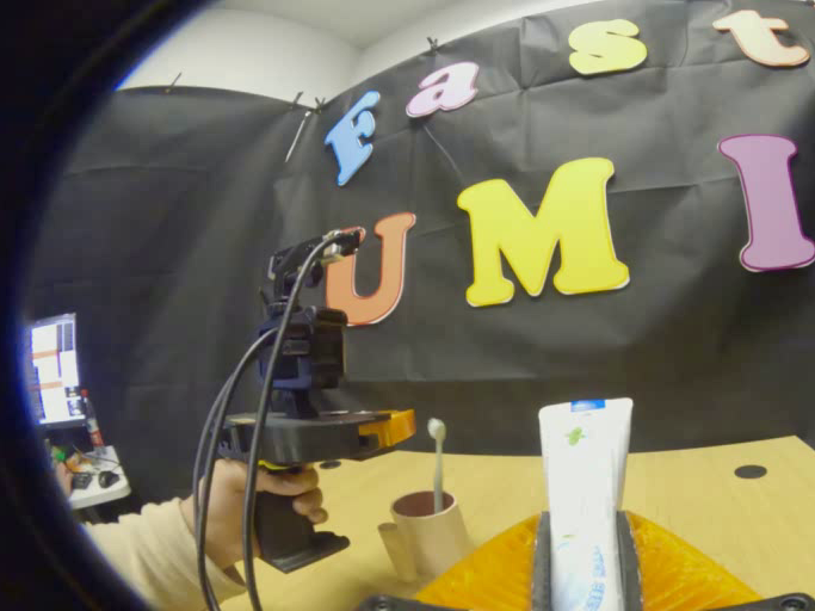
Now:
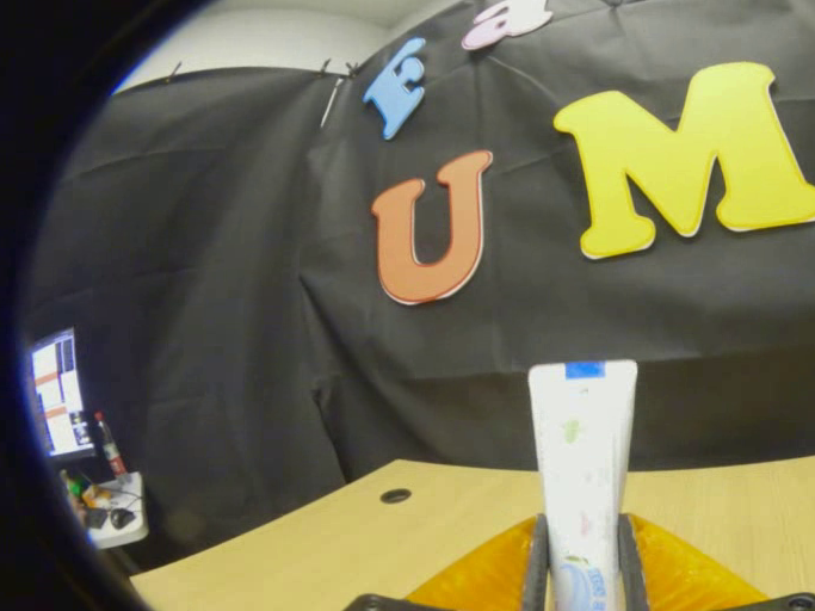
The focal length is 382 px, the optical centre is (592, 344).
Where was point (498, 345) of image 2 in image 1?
[408, 361]
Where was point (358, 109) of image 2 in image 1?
[320, 148]
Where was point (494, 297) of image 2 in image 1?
[408, 326]
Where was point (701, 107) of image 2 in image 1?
[554, 198]
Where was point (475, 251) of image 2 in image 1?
[397, 291]
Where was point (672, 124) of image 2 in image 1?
[533, 211]
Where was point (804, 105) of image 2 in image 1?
[633, 194]
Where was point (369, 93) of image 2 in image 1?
[329, 137]
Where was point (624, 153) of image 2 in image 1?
[499, 231]
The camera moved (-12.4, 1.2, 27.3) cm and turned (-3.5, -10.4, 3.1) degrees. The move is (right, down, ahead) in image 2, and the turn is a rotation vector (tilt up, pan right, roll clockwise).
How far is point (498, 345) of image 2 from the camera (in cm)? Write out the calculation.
Match in image 1: (408, 361)
Lens distortion: too large to triangulate
Estimated depth ≈ 62.7 cm
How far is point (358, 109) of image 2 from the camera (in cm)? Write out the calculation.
Match in image 1: (320, 148)
Lens distortion: too large to triangulate
Estimated depth ≈ 82.1 cm
